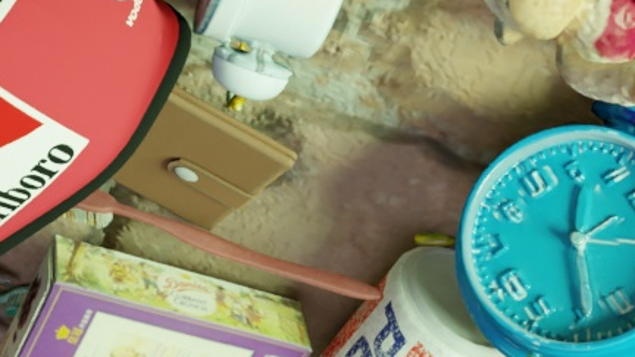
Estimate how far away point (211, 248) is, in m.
0.682
